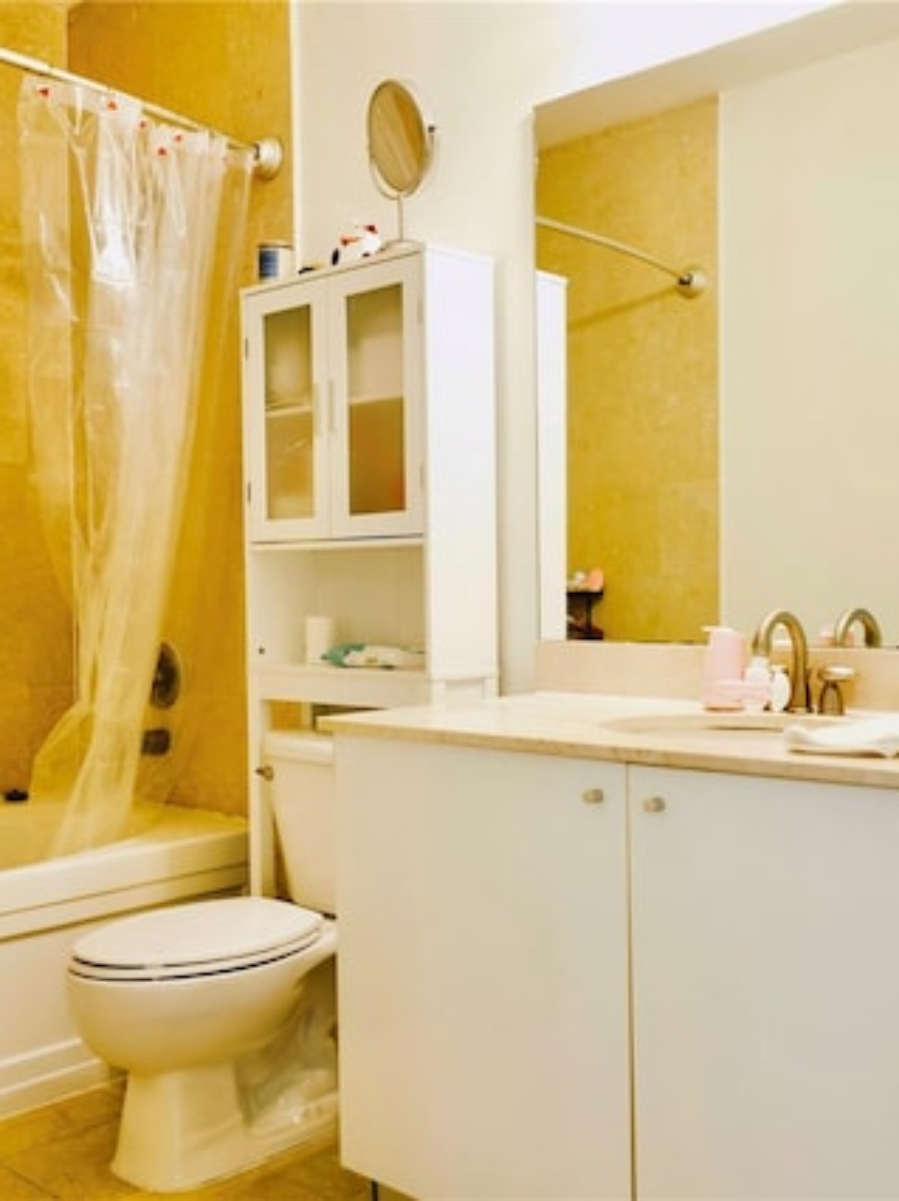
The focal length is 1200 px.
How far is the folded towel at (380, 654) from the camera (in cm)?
252.1
